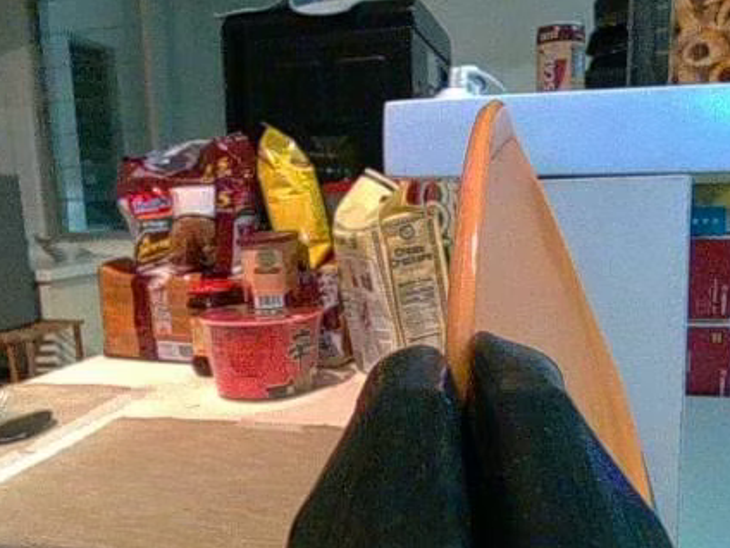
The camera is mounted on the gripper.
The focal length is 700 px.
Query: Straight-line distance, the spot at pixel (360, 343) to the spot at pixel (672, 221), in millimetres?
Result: around 541 mm
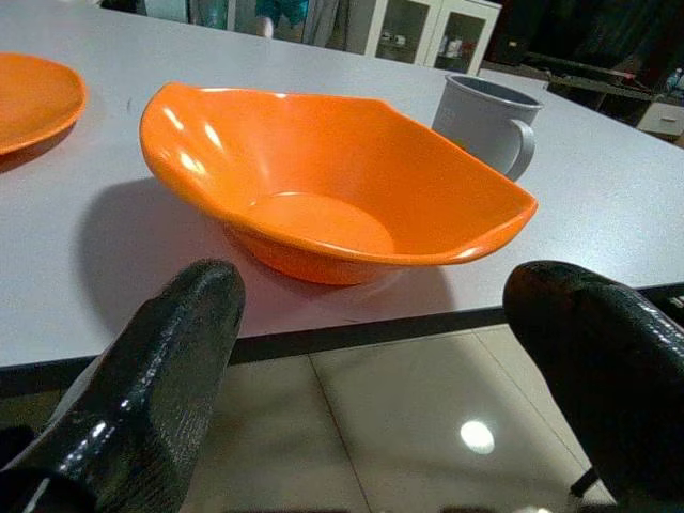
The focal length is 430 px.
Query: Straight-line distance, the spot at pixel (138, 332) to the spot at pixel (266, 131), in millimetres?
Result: around 228 mm
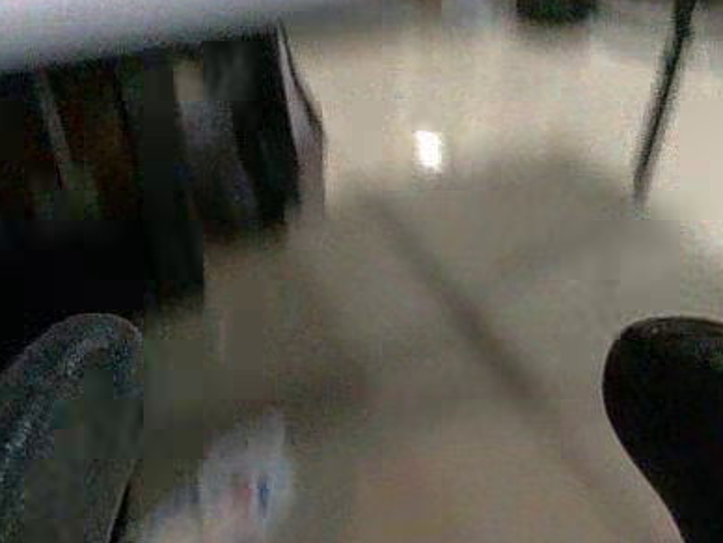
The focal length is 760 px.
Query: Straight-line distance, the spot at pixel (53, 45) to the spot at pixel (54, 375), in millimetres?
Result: around 212 mm
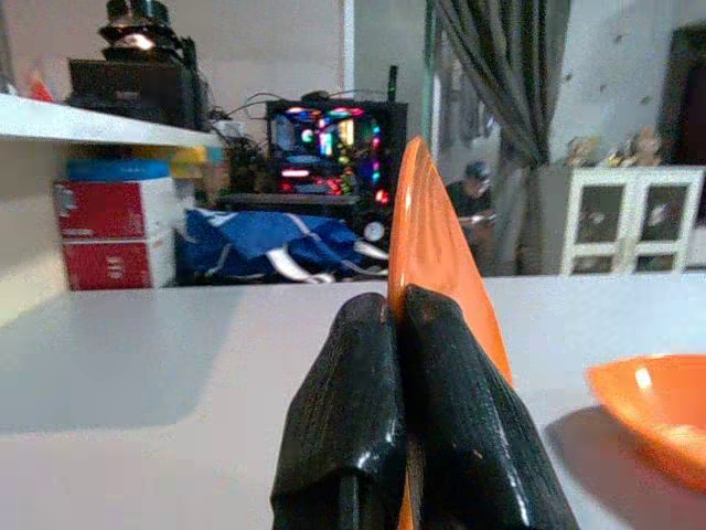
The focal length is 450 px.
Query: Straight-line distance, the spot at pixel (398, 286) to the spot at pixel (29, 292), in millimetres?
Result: around 795 mm
